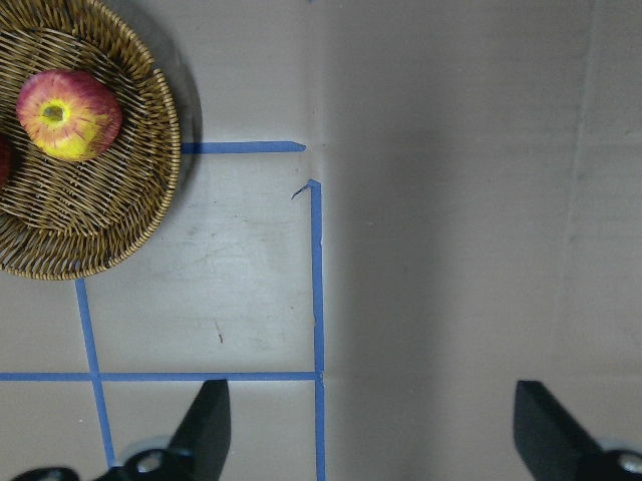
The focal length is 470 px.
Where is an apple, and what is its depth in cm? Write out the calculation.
Location: (70, 114)
Edge pixels: (39, 148), (95, 79)
Span in the image = sqrt((95 - 39)^2 + (148 - 79)^2) = 89 px
Actual span ≈ 7.0 cm
Distance = focal length * actual span / span in the image = 470 * 7.0 / 89 = 37.0 cm
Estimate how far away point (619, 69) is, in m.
0.402
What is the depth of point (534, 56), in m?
0.398
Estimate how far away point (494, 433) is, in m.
0.524
